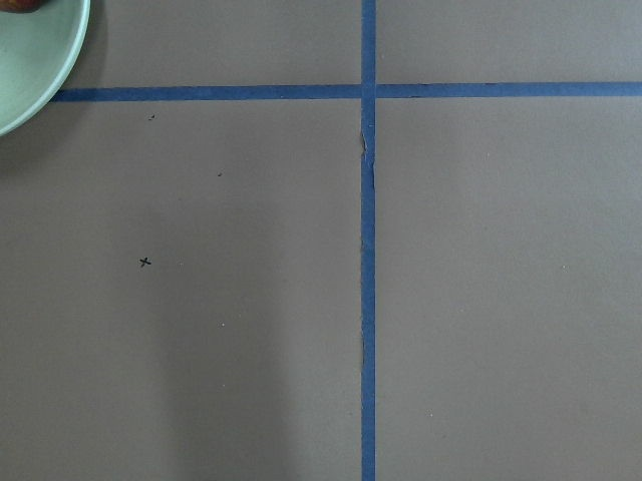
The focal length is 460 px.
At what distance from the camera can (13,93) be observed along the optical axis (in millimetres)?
333

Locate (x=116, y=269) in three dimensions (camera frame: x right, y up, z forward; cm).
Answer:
(-15.2, -2.2, 34.4)

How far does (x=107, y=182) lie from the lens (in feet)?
1.121

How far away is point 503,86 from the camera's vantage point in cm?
33.4

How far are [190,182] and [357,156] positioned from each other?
12.4 centimetres

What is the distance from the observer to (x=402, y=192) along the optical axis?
0.338 metres

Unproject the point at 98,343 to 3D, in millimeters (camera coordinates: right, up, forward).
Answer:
(-167, -78, 346)

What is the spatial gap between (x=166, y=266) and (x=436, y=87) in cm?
23.7

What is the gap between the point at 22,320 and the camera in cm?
34.6

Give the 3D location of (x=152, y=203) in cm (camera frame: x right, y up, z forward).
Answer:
(-12.5, 2.6, 34.2)

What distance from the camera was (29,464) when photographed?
350 mm

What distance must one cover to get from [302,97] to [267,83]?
0.028 m

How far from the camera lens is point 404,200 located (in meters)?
0.338

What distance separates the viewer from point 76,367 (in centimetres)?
34.7

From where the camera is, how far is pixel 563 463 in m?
0.343

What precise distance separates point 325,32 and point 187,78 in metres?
0.106

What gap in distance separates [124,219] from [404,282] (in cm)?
21.1

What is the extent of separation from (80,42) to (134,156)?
82 mm
